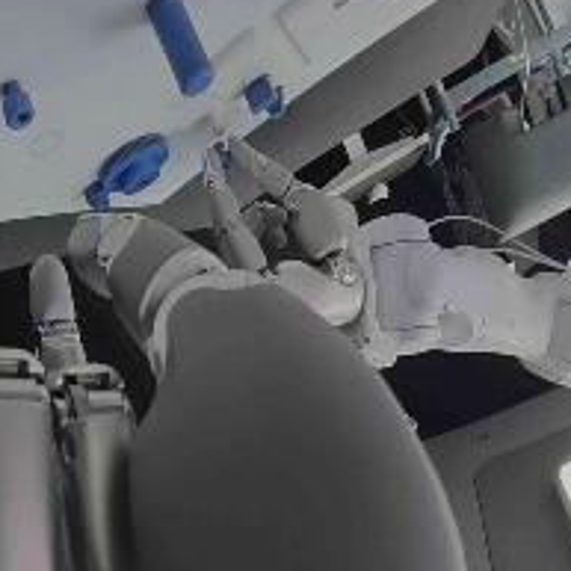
Operator: distance pixel 10,113 and pixel 412,146
Measure in centimetres.
Robot: 171.1 cm
Operator: From the camera, how far is pixel 448,113 (centimetres)?
Robot: 133.0 cm
Operator: Depth to pixel 184,10, please. Measure in centimetres.
Robot: 15.9 cm
Operator: what is the distance from camera to pixel 412,146 minus the distance to pixel 45,78
Measure in centimetres.
Robot: 151.3 cm
Operator: How far is pixel 10,113 from where the picture was taken (centimetres)?
Robot: 12.9 cm
Operator: Distance from pixel 184,10 to pixel 143,93 (centimetres)?
Robot: 8.7 cm
Operator: What depth would a depth sensor at the camera report for pixel 143,93 (centimetres)?
Robot: 23.3 cm
